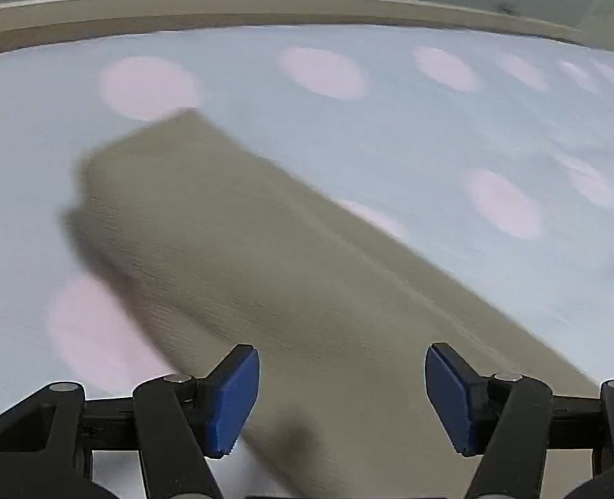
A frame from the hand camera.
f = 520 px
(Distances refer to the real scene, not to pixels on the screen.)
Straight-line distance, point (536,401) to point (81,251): 22.8 centimeters.
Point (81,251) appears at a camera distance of 25.1 centimeters.
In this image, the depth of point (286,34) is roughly 42.0 centimeters.
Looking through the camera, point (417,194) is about 35.9 centimeters away.
